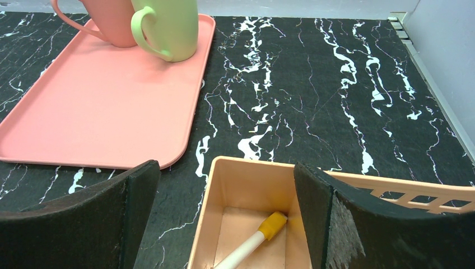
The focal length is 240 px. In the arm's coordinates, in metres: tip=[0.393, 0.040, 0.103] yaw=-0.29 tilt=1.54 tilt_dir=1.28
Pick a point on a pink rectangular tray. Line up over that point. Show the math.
Pink rectangular tray: pixel (103, 114)
Where the gripper would land: (231, 218)
Error right in the picture ≈ -0.159 m
Error up in the picture ≈ 0.130 m
Picture right, in the arm's axes = (cos(yaw), sin(yaw)) = (cos(-0.29), sin(-0.29)) = (0.958, -0.286)
Picture up, in the arm's axes = (-sin(yaw), cos(yaw)) = (0.286, 0.958)
Move = error right * picture right + error up * picture up = -0.159 * (0.958, -0.286) + 0.130 * (0.286, 0.958) = (-0.115, 0.170) m
Target = tip + move = (0.393, 0.040) + (-0.115, 0.170) = (0.278, 0.210) m
Length of the move = sqrt((-0.115)^2 + 0.170^2) = 0.205 m
Lined up before moving (within 0.02 m)? 0.205 >= 0.02, so no
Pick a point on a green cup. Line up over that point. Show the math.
Green cup: pixel (163, 18)
Where the gripper would land: (231, 218)
Error right in the picture ≈ -0.080 m
Error up in the picture ≈ 0.218 m
Picture right, in the arm's axes = (cos(yaw), sin(yaw)) = (cos(-0.29), sin(-0.29)) = (0.958, -0.286)
Picture up, in the arm's axes = (-sin(yaw), cos(yaw)) = (0.286, 0.958)
Move = error right * picture right + error up * picture up = -0.080 * (0.958, -0.286) + 0.218 * (0.286, 0.958) = (-0.014, 0.232) m
Target = tip + move = (0.393, 0.040) + (-0.014, 0.232) = (0.379, 0.272) m
Length of the move = sqrt((-0.014)^2 + 0.232^2) = 0.232 m
Lined up before moving (within 0.02 m)? 0.232 >= 0.02, so no
